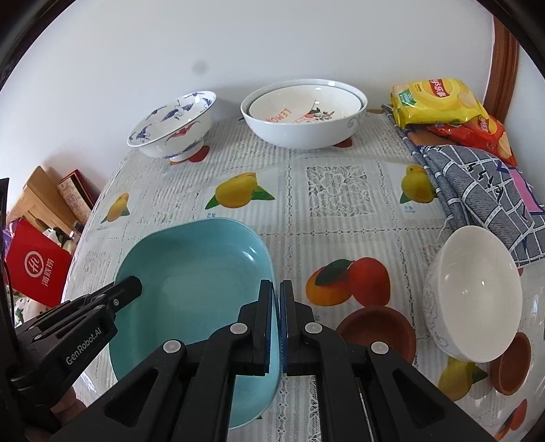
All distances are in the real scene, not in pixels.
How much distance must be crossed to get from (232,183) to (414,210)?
236 millimetres

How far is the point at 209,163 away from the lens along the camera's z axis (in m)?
0.333

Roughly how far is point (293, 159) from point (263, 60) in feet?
0.772

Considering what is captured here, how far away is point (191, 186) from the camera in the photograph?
1.002 ft

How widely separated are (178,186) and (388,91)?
0.460 m

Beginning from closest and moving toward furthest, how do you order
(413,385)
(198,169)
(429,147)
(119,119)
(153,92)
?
1. (413,385)
2. (429,147)
3. (198,169)
4. (153,92)
5. (119,119)

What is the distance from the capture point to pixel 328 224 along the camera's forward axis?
22.9 cm

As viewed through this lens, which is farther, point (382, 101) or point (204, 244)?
point (382, 101)

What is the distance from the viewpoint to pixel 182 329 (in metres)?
0.137

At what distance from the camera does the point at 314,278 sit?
197mm

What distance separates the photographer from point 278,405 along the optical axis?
0.132 m

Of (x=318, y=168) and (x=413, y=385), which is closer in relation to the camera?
(x=413, y=385)

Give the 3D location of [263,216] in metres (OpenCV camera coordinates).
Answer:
(-0.010, -0.005, 0.250)

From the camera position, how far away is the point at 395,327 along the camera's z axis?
5.28 inches

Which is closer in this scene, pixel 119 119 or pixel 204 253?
pixel 204 253

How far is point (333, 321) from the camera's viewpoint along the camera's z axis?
0.171m

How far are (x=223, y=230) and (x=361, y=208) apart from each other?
16.2 centimetres

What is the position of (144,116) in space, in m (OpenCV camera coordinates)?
(-0.312, -0.261, 0.407)

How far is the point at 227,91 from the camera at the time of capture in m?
0.382

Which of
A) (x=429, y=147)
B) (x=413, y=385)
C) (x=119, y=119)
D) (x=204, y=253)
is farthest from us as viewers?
(x=119, y=119)

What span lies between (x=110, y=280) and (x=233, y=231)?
0.236 metres

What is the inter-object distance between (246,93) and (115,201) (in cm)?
34.3

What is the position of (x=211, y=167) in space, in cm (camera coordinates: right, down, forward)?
(-9.7, -8.6, 32.5)
